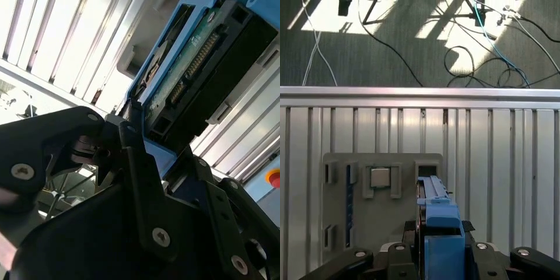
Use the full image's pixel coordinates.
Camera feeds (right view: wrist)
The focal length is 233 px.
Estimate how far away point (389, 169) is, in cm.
39.4
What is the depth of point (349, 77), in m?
1.254
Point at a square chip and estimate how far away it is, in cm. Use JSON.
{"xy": [379, 176], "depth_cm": 38.9}
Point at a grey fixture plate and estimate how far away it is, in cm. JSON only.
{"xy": [381, 222], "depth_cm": 39.6}
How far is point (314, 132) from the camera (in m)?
0.409
